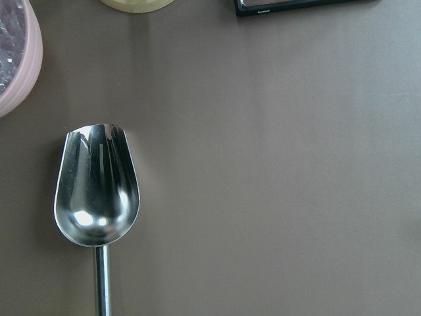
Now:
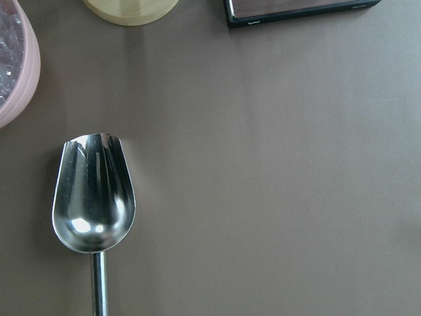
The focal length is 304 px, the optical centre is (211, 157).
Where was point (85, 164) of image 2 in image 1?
[88, 156]
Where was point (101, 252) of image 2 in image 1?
[104, 246]
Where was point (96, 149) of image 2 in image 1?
[99, 140]
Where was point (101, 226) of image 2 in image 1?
[104, 219]
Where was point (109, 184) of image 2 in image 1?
[113, 177]
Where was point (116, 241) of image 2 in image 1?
[120, 234]
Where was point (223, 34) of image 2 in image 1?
[231, 23]
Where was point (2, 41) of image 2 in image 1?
[3, 27]
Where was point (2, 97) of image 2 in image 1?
[3, 85]
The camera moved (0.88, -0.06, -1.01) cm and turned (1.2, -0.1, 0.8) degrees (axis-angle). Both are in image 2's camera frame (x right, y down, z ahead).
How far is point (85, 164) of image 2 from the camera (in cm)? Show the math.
Same point in image 1: (88, 156)
Lens distortion: small
Corrected for the turn = (88, 156) rotated by (-1.2, 0.1, -0.8) degrees = (89, 164)
Shift in x = 89 − 85 = 4 px, too small to triangulate
Depth by eye ≈ 38.0 cm
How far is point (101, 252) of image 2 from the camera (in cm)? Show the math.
Same point in image 1: (104, 246)
Lens distortion: small
Corrected for the turn = (104, 246) rotated by (-1.2, 0.1, -0.8) degrees = (105, 254)
Shift in x = 105 − 101 = 4 px, too small to triangulate
Depth by eye ≈ 35.5 cm
